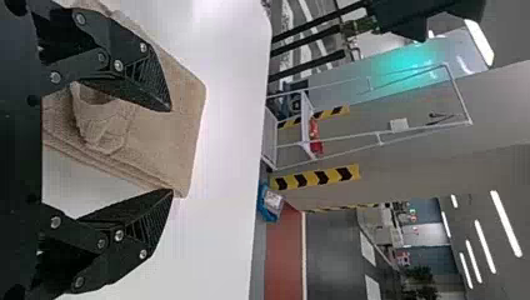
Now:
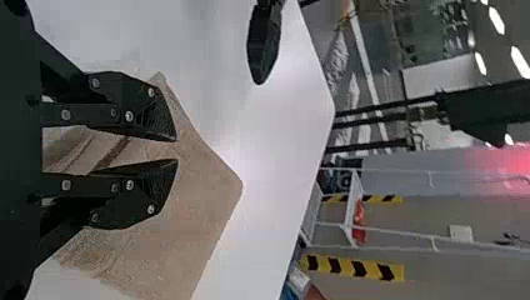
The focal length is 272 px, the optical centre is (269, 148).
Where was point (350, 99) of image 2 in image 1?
[285, 23]
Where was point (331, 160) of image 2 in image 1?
[279, 88]
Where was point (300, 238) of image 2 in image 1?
[265, 163]
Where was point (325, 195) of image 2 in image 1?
[280, 121]
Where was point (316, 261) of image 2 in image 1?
[284, 181]
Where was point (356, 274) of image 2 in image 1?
[320, 182]
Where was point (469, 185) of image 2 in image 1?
[402, 82]
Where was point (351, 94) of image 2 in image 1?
[285, 18]
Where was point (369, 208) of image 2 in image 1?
[322, 123]
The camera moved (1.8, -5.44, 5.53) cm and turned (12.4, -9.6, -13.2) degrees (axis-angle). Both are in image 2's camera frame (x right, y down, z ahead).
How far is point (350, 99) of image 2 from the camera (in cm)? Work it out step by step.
Match in image 1: (285, 23)
Lens distortion: small
Without the rotation = (285, 23) rotated by (-12.4, 9.6, 13.2) degrees = (349, 97)
Parallax in y = 97 - 99 = -2 px, too small to triangulate
Depth by eye ≈ 423.9 cm
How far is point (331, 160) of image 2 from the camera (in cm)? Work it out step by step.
Match in image 1: (279, 88)
Lens distortion: small
Without the rotation = (279, 88) rotated by (-12.4, 9.6, 13.2) degrees = (331, 156)
Parallax in y = 156 - 160 = -4 px, too small to triangulate
Depth by eye ≈ 301.8 cm
